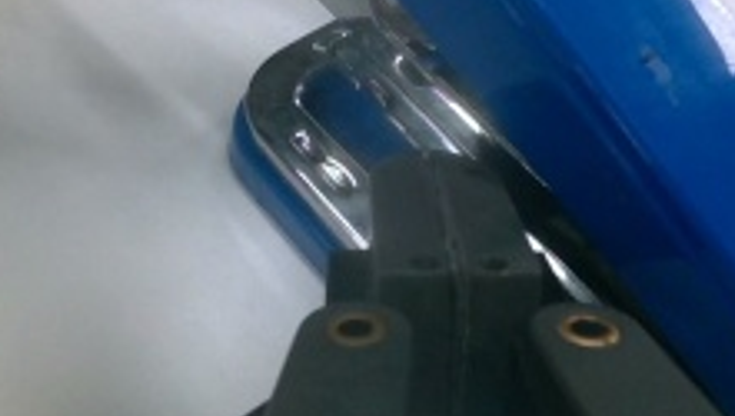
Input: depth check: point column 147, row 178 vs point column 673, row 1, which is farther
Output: point column 147, row 178
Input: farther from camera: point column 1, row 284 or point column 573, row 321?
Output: point column 1, row 284
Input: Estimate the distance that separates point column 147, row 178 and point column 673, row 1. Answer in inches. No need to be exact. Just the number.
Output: 4
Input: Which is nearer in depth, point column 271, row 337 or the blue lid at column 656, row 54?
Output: blue lid at column 656, row 54
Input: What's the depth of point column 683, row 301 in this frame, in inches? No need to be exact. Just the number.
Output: 3
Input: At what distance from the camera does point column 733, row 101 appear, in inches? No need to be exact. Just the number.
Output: 3
